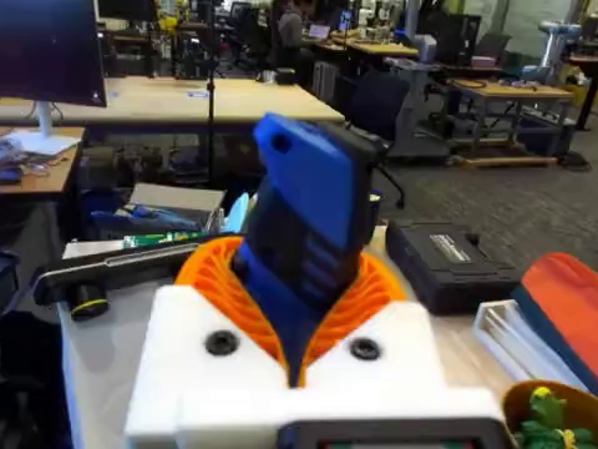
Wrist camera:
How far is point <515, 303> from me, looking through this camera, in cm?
69.3 cm

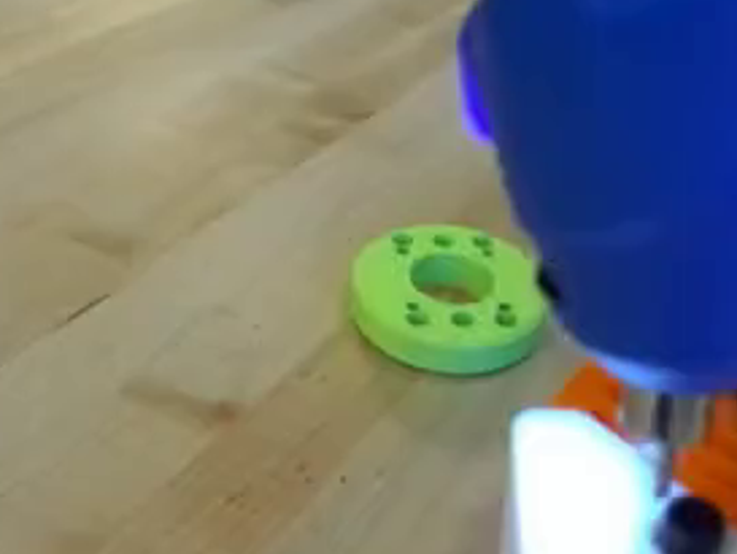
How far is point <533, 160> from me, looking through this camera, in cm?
11.7 cm

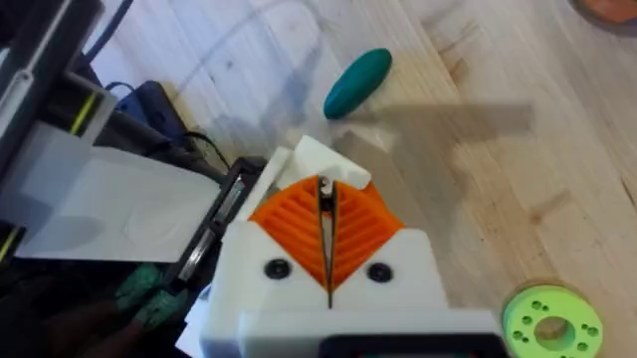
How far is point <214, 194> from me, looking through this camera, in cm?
23.0 cm

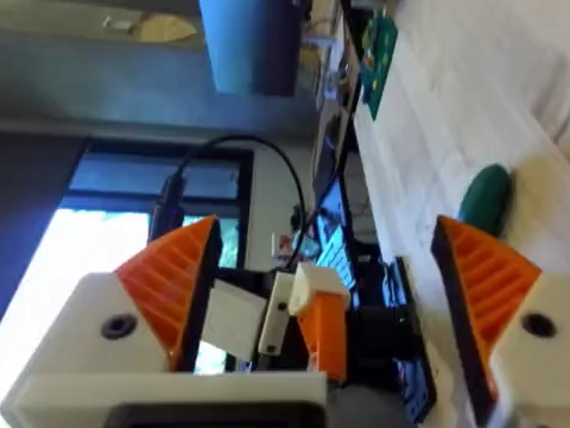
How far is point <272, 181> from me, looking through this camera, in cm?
331.5 cm

